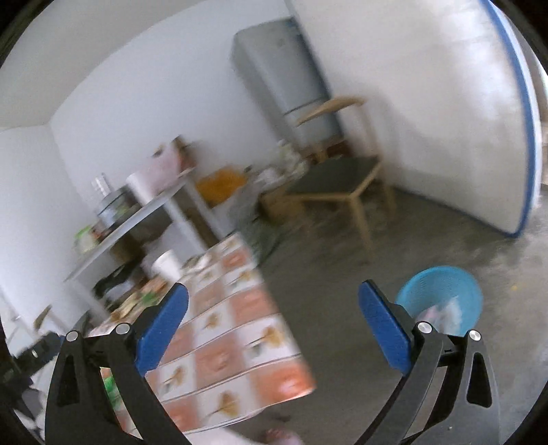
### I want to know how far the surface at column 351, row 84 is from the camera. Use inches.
Looks like 44.8 in.

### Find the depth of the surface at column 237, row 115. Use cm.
It's 203.7 cm away.

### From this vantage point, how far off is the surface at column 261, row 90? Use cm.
Around 167.7 cm.

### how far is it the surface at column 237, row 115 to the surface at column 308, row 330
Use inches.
Around 83.0 in, point to point.

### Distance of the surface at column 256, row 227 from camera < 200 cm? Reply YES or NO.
YES

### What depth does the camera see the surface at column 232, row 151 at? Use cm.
I'd say 216.2 cm.

